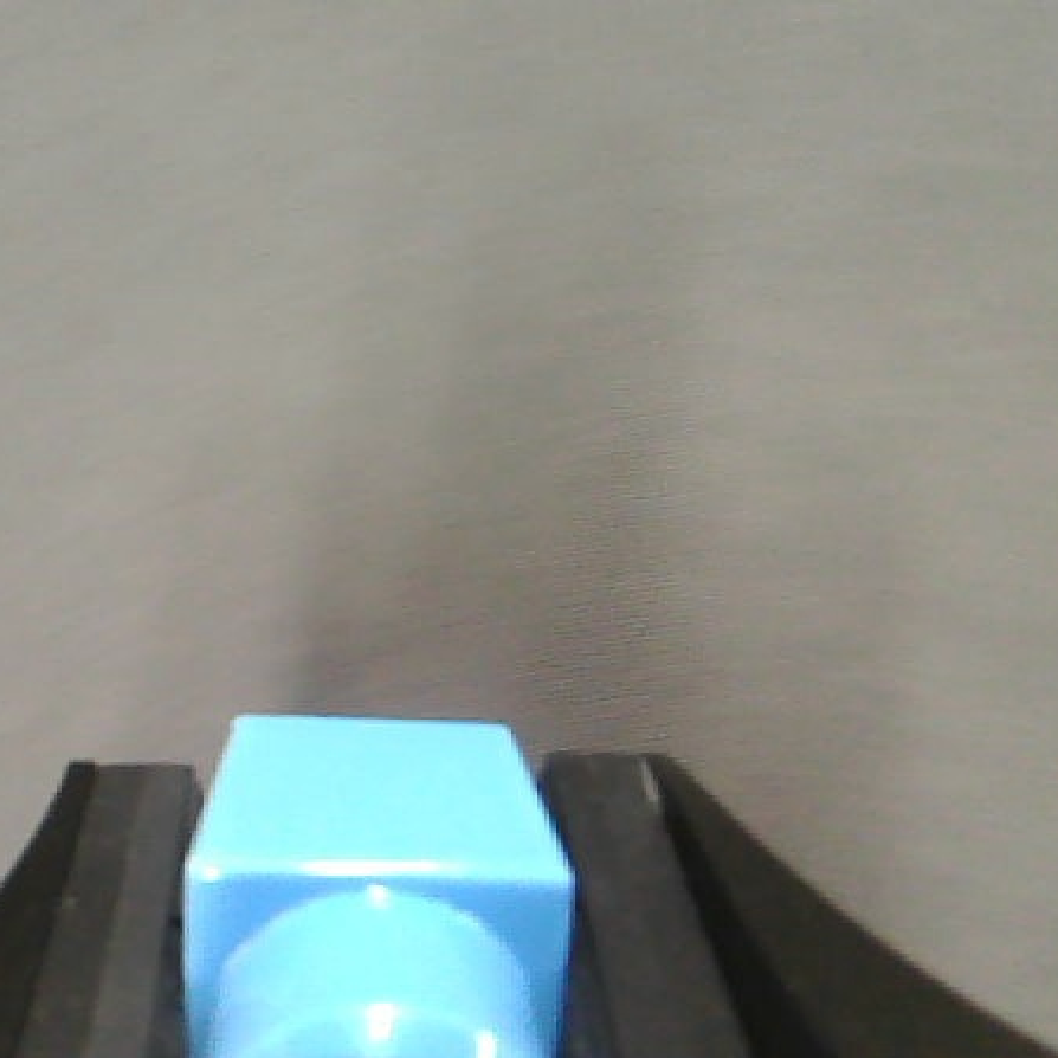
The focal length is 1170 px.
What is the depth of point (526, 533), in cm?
29.4
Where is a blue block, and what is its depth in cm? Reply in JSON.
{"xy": [382, 886], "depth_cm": 8.7}
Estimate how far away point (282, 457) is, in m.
0.303
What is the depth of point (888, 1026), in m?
0.072
